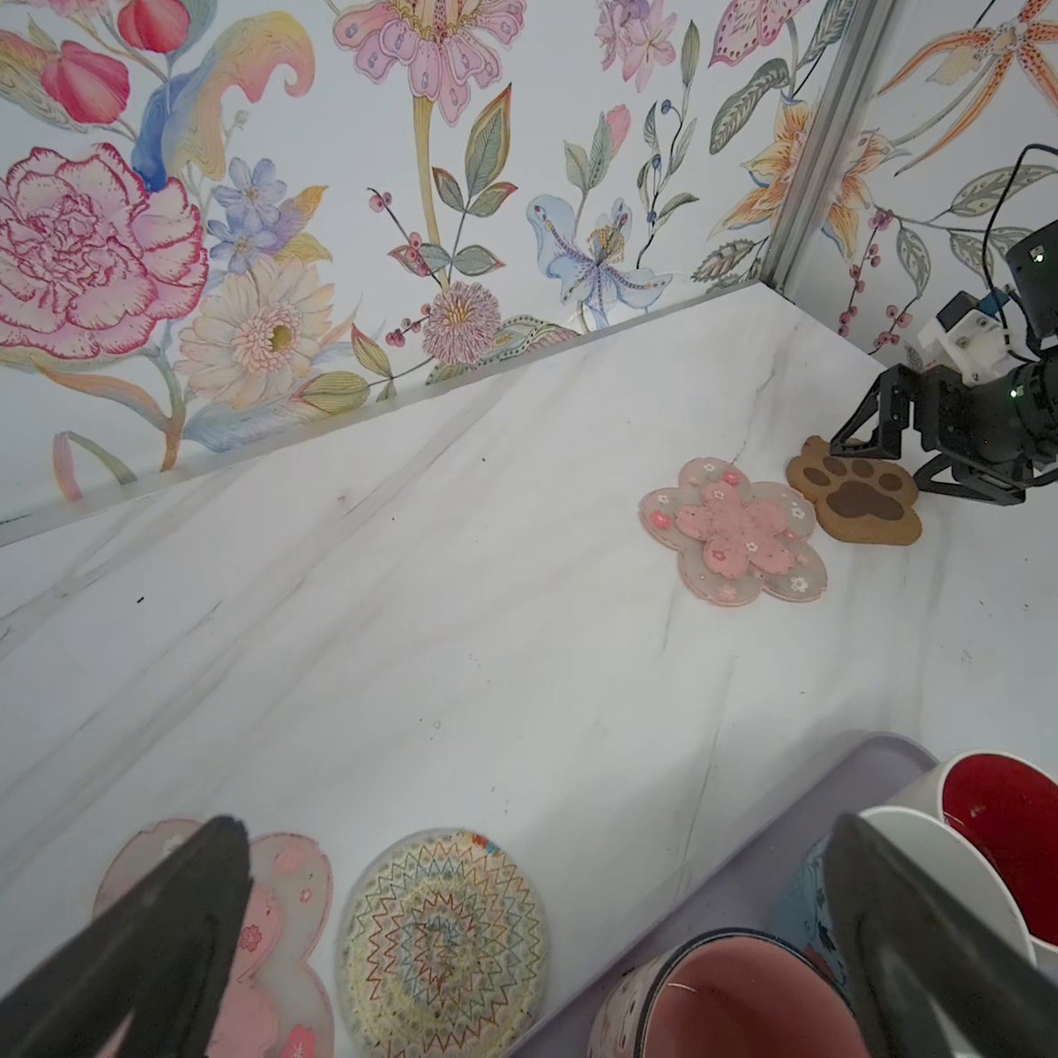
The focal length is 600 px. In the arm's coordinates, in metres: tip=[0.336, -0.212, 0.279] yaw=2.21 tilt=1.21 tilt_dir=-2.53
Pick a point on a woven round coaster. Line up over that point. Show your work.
Woven round coaster: pixel (442, 938)
Spot straight below the gripper: (497, 1021)
Gap right in the picture: about -0.030 m
Gap up in the picture: about 0.032 m
Picture right, in the arm's axes = (cos(yaw), sin(yaw)) = (cos(2.21), sin(2.21)) = (-0.597, 0.803)
Picture up, in the arm's axes = (-sin(yaw), cos(yaw)) = (-0.803, -0.597)
Move = gap right * picture right + gap up * picture up = -0.030 * (-0.597, 0.803) + 0.032 * (-0.803, -0.597) = (-0.008, -0.043) m
Goal = tip + move = (0.336, -0.212) + (-0.008, -0.043) = (0.328, -0.255) m
Distance to move = sqrt((-0.008)^2 + (-0.043)^2) = 0.044 m
Lined up before moving (within 0.02 m)? 0.044 >= 0.02, so no
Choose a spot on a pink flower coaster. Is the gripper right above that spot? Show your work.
Pink flower coaster: pixel (735, 523)
Spot straight below the gripper: (497, 1021)
Gap right in the picture: about 0.193 m
Gap up in the picture: about 0.310 m
Picture right, in the arm's axes = (cos(yaw), sin(yaw)) = (cos(2.21), sin(2.21)) = (-0.597, 0.803)
Picture up, in the arm's axes = (-sin(yaw), cos(yaw)) = (-0.803, -0.597)
Move = gap right * picture right + gap up * picture up = 0.193 * (-0.597, 0.803) + 0.310 * (-0.803, -0.597) = (-0.364, -0.030) m
Goal = tip + move = (0.336, -0.212) + (-0.364, -0.030) = (-0.028, -0.242) m
Distance to move = sqrt((-0.364)^2 + (-0.030)^2) = 0.365 m
Lined up (within 0.02 m)? 0.365 >= 0.02, so no
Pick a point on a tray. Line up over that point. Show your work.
Tray: pixel (889, 762)
Spot straight below the gripper: (497, 1021)
Gap right in the picture: about 0.247 m
Gap up in the picture: about 0.120 m
Picture right, in the arm's axes = (cos(yaw), sin(yaw)) = (cos(2.21), sin(2.21)) = (-0.597, 0.803)
Picture up, in the arm's axes = (-sin(yaw), cos(yaw)) = (-0.803, -0.597)
Move = gap right * picture right + gap up * picture up = 0.247 * (-0.597, 0.803) + 0.120 * (-0.803, -0.597) = (-0.244, 0.127) m
Goal = tip + move = (0.336, -0.212) + (-0.244, 0.127) = (0.092, -0.085) m
Distance to move = sqrt((-0.244)^2 + 0.127^2) = 0.275 m
Lined up before moving (within 0.02 m)? 0.275 >= 0.02, so no
